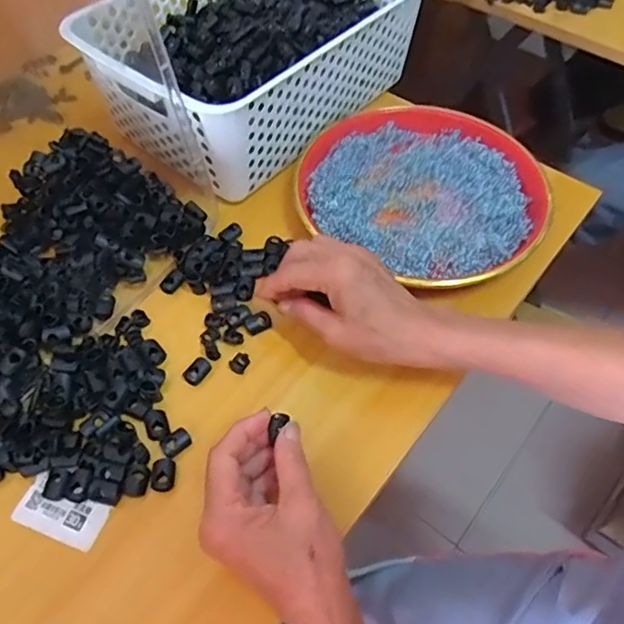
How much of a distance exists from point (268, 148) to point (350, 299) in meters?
0.198

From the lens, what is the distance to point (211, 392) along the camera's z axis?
42.5 centimetres

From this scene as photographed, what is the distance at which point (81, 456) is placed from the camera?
1.249 feet

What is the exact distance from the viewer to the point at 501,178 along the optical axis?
52.4 centimetres

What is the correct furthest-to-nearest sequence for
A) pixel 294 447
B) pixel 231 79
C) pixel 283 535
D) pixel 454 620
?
pixel 231 79, pixel 454 620, pixel 294 447, pixel 283 535

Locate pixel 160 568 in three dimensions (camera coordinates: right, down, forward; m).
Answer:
(-0.094, 0.160, 0.353)

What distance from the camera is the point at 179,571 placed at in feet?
1.161

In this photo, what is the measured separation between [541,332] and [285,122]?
27.6 centimetres

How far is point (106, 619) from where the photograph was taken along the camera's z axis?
1.096 feet

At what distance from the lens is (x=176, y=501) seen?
1.234 ft

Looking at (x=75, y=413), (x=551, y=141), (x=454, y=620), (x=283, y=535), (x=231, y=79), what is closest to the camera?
(x=283, y=535)

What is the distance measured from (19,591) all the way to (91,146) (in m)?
0.343

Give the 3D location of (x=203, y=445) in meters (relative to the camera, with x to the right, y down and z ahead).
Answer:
(-0.077, 0.095, 0.403)

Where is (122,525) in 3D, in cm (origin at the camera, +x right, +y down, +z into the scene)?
(-12.2, 13.7, 36.5)

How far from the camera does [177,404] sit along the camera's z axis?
414 millimetres

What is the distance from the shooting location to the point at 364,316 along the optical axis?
370 mm

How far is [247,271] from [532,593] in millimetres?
334

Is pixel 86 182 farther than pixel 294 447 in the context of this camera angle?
Yes

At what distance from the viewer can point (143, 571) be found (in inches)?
13.83

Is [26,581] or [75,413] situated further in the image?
[75,413]

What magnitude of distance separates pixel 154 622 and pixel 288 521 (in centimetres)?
11.1

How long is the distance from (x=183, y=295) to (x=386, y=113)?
271 millimetres
